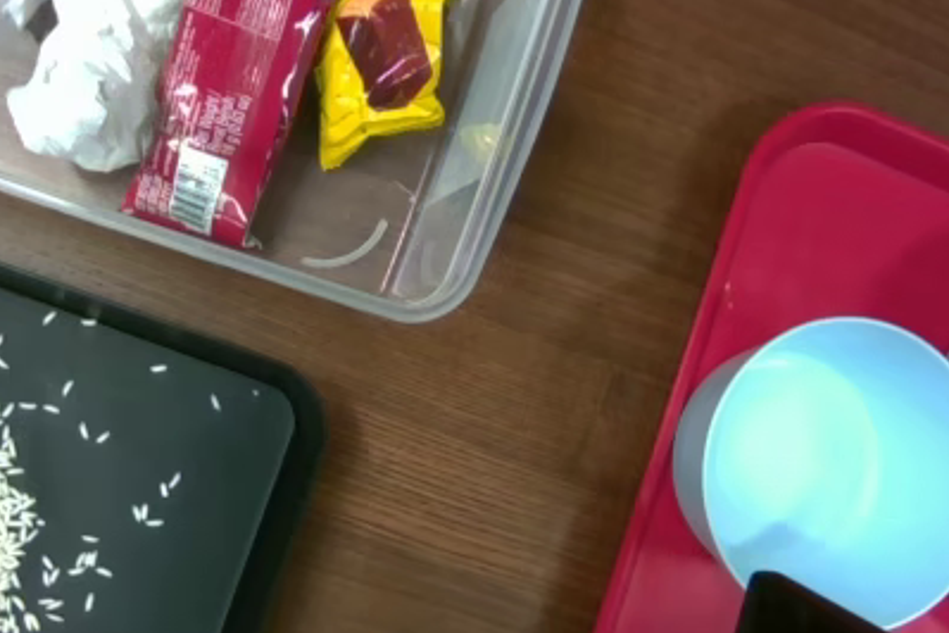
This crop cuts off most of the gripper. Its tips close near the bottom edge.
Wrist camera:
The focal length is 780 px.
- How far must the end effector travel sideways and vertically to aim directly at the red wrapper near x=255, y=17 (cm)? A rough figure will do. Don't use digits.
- Left by four centimetres, then up by five centimetres
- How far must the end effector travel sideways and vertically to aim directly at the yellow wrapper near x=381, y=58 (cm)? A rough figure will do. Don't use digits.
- Right by zero centimetres, then up by four centimetres
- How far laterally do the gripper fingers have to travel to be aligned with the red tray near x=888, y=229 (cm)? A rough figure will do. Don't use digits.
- Right by twenty-three centimetres
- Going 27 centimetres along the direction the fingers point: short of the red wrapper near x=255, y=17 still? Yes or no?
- No
